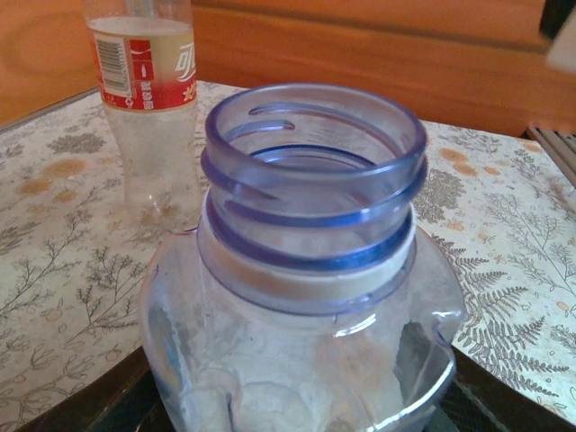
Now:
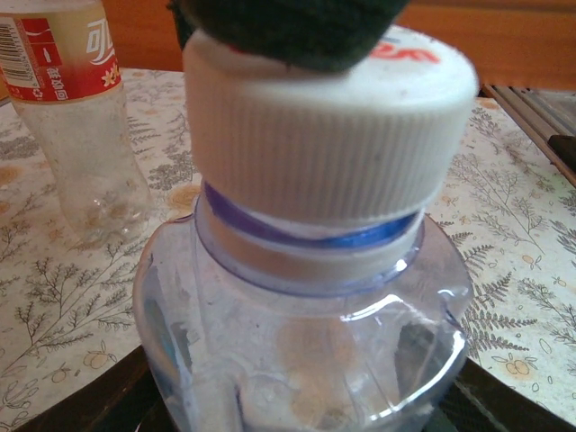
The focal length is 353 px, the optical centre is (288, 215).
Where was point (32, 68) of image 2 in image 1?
[129, 81]
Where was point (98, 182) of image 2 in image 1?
[162, 184]
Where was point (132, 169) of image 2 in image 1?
[192, 176]
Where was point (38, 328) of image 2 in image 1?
[95, 309]
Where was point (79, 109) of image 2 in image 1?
[160, 118]
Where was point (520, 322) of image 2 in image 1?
[551, 367]
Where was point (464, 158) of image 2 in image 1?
[503, 198]
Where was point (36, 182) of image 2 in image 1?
[98, 176]
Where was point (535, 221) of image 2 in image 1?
[572, 269]
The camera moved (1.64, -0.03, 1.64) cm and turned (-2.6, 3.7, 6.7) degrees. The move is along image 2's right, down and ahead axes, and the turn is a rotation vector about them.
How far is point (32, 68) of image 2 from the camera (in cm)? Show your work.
In image 1: (129, 81)
Lens distortion: small
Corrected for the turn = (129, 81) rotated by (2.6, -3.7, -6.7) degrees = (81, 79)
Parallax in x = 81 - 32 = 49 px
Pixels from centre = 81 - 288 = -207 px
Depth = (focal length * move right - pixels from centre * move ahead) / parallax = (353 * 1.64 - (-207) * 1.64) / 49 = (578.92 - (-339.48)) / 49 = 918.4 / 49 = 18.7 cm
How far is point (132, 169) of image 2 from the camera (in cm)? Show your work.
In image 1: (192, 176)
Lens distortion: small
Corrected for the turn = (192, 176) rotated by (2.6, -3.7, -6.7) degrees = (162, 172)
Parallax in x = 162 - 132 = 30 px
Pixels from centre = 162 - 288 = -126 px
Depth = (focal length * move right - pixels from centre * move ahead) / parallax = (353 * 1.64 - (-126) * 1.64) / 30 = (578.92 - (-206.64)) / 30 = 785.56 / 30 = 26.2 cm
